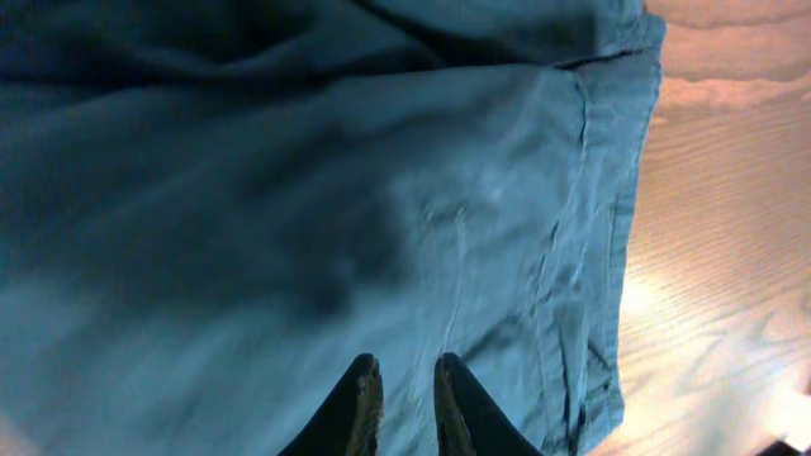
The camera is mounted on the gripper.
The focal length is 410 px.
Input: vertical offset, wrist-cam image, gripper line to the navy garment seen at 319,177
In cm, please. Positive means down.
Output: -2.5
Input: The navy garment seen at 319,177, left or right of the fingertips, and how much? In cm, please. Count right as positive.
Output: -3.0
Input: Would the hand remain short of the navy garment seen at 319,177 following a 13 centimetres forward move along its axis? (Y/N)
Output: N
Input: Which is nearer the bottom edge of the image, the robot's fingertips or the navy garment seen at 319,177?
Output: the robot's fingertips
